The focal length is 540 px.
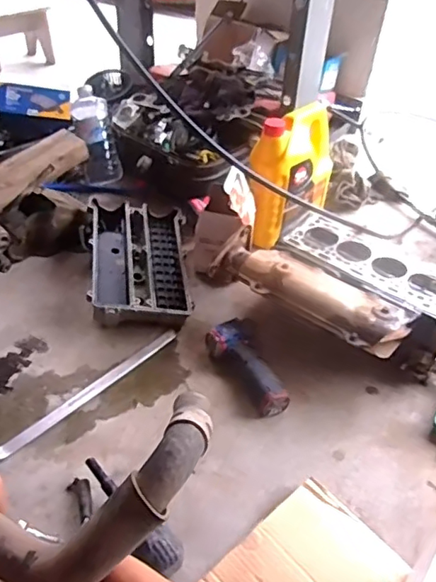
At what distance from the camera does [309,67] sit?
135.2 centimetres

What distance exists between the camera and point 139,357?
1.04 meters

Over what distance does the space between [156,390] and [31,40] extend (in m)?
1.73

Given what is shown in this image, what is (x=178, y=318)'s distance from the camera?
42.53 inches

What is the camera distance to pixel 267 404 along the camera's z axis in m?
0.92

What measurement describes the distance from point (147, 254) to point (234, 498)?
561 millimetres

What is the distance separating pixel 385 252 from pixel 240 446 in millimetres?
484

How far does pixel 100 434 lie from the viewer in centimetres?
89.0

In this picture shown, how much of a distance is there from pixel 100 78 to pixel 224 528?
1332 mm

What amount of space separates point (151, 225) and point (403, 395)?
0.67m

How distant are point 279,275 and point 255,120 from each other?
1.915 ft

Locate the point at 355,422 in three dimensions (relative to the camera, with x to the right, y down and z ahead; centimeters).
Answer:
(23.6, 22.8, 95.5)

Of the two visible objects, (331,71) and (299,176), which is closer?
(299,176)

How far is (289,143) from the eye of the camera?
1.15 metres

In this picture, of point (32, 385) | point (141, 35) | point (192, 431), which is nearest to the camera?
point (192, 431)

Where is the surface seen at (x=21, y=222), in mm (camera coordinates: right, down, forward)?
(-440, -151, 1178)

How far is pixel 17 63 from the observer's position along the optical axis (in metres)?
2.02

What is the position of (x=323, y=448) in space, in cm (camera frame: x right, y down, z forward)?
(17.3, 26.3, 91.2)

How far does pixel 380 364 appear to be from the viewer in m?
1.04

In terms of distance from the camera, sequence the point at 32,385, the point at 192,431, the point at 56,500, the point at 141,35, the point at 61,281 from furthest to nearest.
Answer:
the point at 141,35, the point at 61,281, the point at 32,385, the point at 56,500, the point at 192,431

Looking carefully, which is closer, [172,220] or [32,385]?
[32,385]

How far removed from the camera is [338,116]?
5.579ft

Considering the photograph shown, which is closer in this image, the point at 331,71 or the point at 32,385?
the point at 32,385
